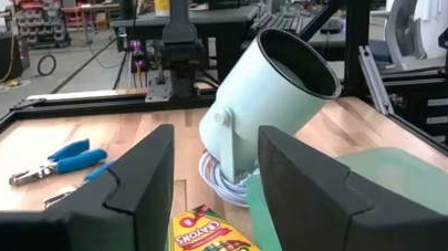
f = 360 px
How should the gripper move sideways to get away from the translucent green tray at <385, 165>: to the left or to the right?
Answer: left
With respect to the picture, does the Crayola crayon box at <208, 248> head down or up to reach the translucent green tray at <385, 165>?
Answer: up
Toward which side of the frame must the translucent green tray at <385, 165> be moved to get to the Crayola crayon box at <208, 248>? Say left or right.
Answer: left
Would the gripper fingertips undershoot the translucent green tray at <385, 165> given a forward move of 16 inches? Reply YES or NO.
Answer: NO
